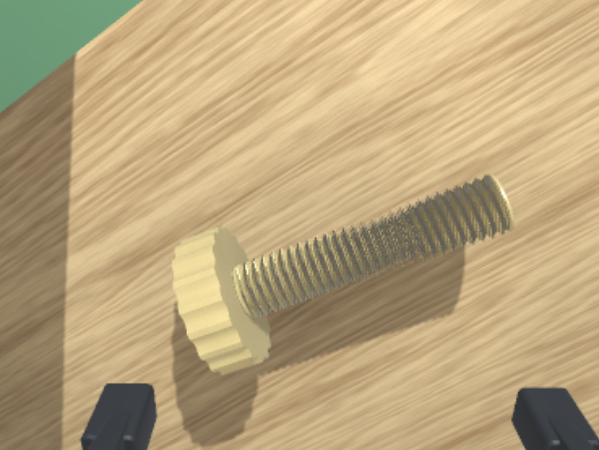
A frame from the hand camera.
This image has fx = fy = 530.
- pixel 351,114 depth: 181 mm
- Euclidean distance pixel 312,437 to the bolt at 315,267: 113 mm
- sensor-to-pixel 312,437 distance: 248 mm
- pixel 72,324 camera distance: 217 mm
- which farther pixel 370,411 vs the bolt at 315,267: pixel 370,411
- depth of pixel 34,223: 196 mm
